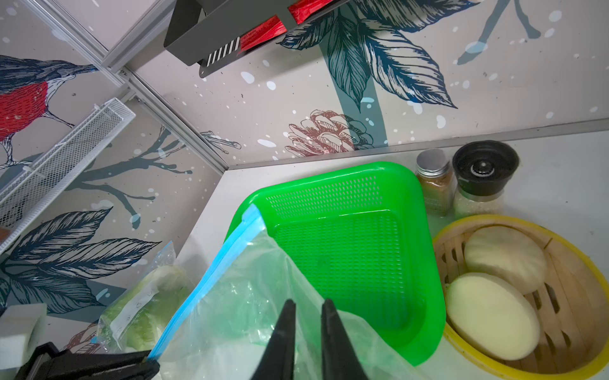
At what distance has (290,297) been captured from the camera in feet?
0.377

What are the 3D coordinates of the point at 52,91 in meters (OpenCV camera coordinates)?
(-0.598, -0.213, 0.504)

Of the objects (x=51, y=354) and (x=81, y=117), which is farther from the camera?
(x=81, y=117)

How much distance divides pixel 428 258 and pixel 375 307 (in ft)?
0.443

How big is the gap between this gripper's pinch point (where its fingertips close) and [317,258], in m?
0.348

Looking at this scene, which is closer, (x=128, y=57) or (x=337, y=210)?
(x=337, y=210)

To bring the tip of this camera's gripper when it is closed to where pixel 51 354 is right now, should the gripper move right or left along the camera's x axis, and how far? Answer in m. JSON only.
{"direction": "left", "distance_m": 0.255}

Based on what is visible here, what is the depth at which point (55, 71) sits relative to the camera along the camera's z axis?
508mm

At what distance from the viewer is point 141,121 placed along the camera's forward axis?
0.653 meters

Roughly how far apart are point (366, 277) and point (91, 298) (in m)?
0.698

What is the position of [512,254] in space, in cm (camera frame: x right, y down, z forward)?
(23.8, 7.2, 24.5)

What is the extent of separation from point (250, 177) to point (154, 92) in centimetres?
37.4

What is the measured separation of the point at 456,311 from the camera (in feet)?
0.779

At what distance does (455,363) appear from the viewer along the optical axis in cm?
26.9

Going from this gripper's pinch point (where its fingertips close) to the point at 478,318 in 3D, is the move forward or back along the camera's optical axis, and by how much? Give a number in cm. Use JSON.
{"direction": "forward", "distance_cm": 13.0}

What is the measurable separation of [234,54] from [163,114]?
1.698ft

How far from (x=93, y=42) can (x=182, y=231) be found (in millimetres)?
539

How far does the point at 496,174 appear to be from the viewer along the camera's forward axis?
24.9 cm

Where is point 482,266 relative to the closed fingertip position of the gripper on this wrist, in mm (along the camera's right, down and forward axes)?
(212, 38, 161)

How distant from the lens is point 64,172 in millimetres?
482

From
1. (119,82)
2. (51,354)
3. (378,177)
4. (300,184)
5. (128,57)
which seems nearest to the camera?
(51,354)

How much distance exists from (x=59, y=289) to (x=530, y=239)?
90.7 cm

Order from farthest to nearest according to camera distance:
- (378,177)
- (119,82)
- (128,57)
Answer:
(119,82)
(128,57)
(378,177)

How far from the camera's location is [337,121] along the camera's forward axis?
21.56 inches

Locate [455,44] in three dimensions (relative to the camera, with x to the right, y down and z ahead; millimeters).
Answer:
(253, -225, 359)

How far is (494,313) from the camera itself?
21.9cm

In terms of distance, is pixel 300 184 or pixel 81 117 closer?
pixel 300 184
